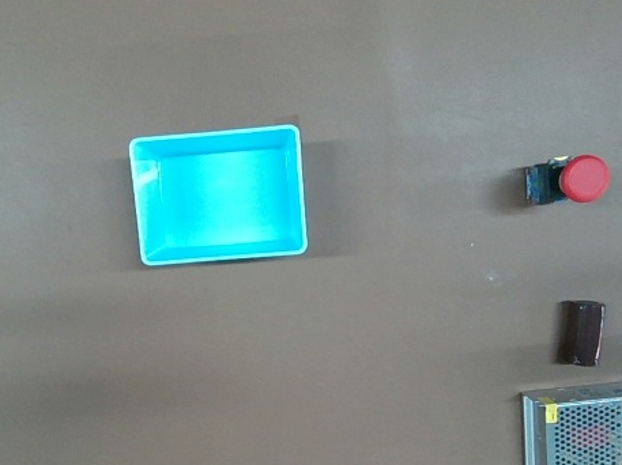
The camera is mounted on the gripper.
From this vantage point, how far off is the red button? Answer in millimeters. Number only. 431
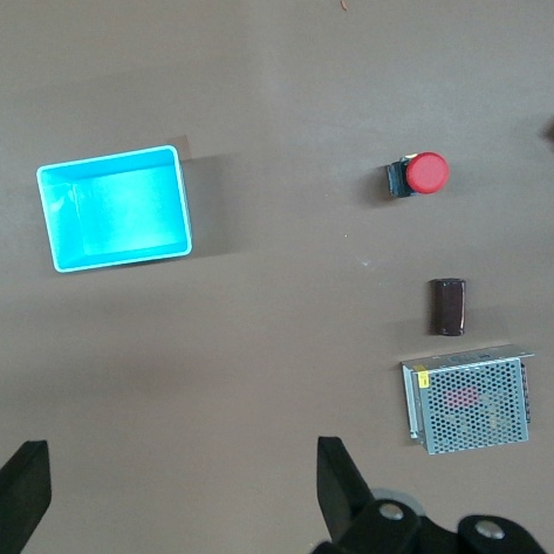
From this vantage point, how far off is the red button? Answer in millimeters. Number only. 425
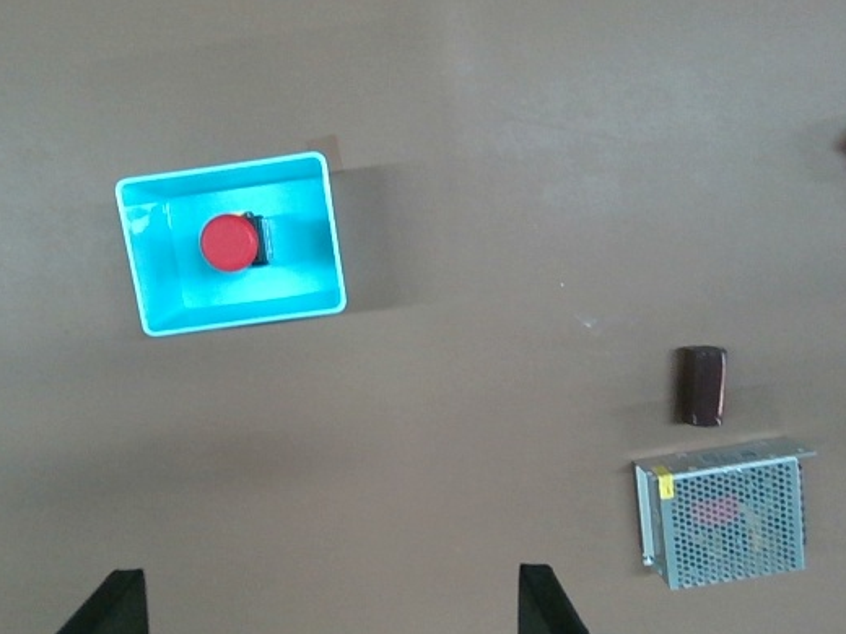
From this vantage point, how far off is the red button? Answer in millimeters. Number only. 417
